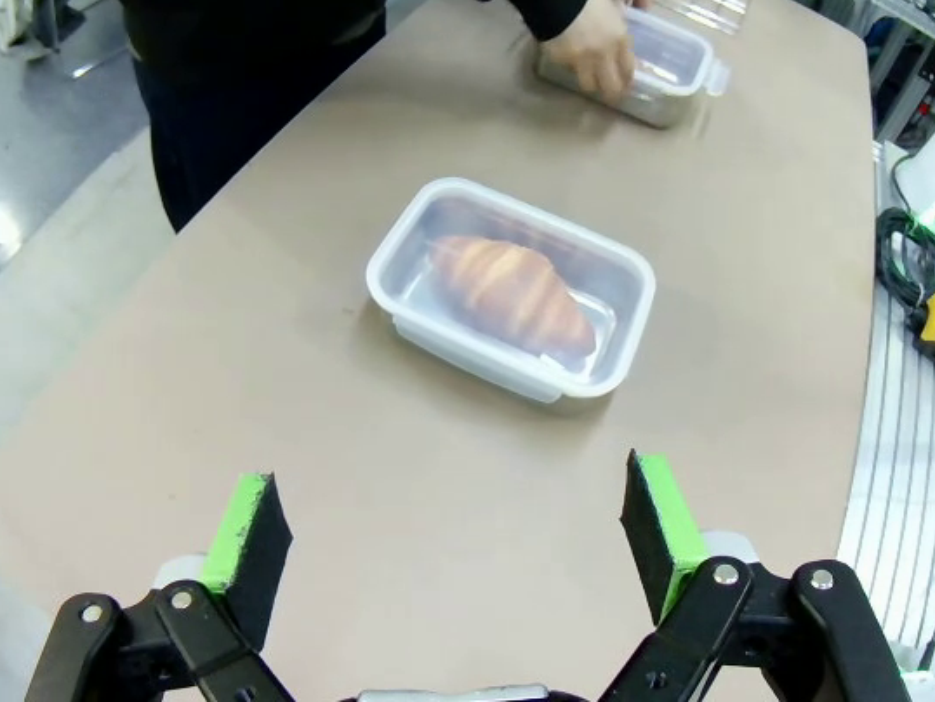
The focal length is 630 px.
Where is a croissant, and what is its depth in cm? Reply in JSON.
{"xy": [506, 289], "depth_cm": 45.8}
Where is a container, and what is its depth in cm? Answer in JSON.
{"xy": [607, 277], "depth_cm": 47.1}
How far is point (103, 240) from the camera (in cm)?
161.6
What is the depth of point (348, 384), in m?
0.447
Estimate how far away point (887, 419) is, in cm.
60.5
